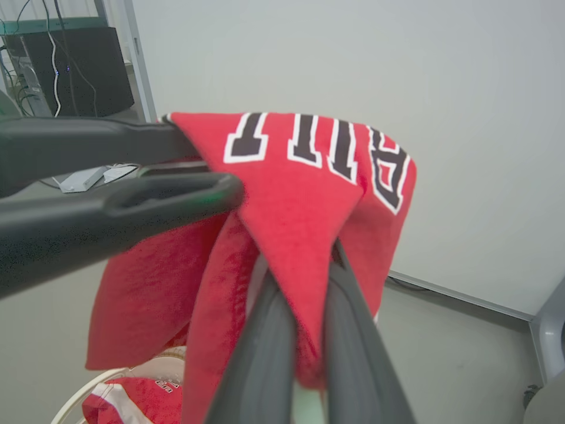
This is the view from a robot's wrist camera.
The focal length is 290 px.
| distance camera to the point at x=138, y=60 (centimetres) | 69 |
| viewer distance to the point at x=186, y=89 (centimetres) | 67 |
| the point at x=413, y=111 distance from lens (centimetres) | 45 |
